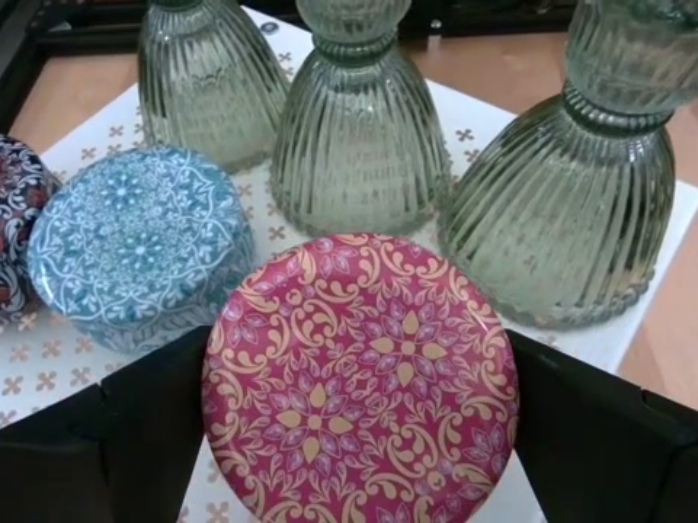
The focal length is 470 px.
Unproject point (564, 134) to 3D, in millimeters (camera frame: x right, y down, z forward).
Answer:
(53, -31, 121)

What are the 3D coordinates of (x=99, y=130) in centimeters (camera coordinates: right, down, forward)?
(-11.3, -6.0, 20.4)

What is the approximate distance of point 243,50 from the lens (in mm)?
169

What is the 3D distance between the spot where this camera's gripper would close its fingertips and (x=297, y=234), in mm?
72

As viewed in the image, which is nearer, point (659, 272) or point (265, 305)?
point (265, 305)

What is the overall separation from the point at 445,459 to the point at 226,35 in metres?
0.15

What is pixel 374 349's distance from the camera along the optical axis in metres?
0.09

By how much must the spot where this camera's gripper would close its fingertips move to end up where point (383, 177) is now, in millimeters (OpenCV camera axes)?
(10, -48, 47)

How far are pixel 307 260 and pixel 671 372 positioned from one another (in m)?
0.30

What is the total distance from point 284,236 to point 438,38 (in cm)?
38.4

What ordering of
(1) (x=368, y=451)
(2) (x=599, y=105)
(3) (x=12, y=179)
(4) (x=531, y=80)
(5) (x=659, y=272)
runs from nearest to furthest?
(1) (x=368, y=451) → (2) (x=599, y=105) → (3) (x=12, y=179) → (5) (x=659, y=272) → (4) (x=531, y=80)

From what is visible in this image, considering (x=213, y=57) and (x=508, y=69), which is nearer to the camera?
(x=213, y=57)

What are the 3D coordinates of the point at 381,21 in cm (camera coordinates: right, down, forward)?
(0.8, -6.4, 12.7)

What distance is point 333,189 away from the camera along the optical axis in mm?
159

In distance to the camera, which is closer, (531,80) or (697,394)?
(697,394)

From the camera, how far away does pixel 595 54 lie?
4.00 inches

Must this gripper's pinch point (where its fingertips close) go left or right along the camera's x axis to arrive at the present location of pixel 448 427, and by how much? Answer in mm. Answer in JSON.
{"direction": "right", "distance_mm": 18}

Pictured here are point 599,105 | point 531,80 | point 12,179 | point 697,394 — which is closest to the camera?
point 599,105

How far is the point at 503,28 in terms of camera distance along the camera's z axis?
18.65 inches

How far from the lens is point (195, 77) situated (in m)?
0.17

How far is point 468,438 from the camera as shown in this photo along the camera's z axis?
0.09 metres

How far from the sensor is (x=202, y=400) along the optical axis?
87 millimetres

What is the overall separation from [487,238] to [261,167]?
93mm

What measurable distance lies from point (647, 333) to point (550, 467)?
0.906 ft

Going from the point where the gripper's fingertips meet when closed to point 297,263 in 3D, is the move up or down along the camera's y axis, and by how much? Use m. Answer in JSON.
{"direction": "up", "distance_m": 0.020}

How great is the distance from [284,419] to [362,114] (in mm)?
97

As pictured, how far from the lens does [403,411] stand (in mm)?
87
